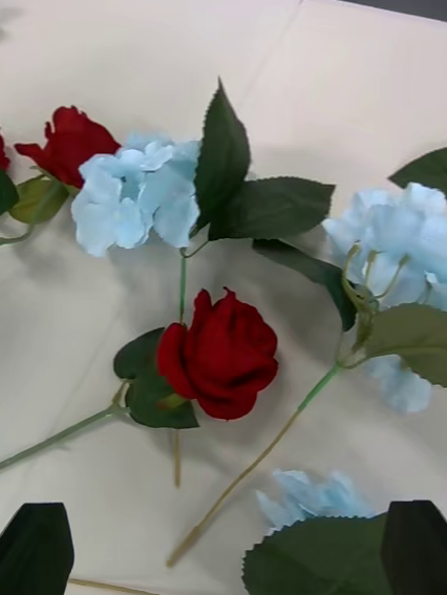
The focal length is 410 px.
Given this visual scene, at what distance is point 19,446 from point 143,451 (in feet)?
0.39

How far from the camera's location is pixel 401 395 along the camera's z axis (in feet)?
0.99

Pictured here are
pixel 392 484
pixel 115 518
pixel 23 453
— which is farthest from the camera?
pixel 23 453

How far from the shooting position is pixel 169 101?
42.4cm

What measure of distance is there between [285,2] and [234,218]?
0.25 metres

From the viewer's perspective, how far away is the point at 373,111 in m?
0.37

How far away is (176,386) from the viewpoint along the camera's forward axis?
0.28 m

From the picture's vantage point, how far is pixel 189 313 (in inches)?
14.00

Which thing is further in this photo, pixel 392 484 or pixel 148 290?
pixel 148 290

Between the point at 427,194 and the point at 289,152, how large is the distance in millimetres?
172

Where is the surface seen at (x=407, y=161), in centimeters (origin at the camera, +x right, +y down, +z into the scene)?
(15.5, -11.5, 35.0)

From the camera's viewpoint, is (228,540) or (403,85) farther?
(403,85)

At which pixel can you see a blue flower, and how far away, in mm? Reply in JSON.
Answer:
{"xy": [132, 189], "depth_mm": 274}

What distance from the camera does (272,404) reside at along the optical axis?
0.32 meters

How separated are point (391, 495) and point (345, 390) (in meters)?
0.08

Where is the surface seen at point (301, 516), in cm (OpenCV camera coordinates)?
(4.9, 13.7, 25.3)

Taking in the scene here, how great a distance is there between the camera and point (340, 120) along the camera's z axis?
37.5cm

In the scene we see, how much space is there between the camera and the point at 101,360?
1.186 ft
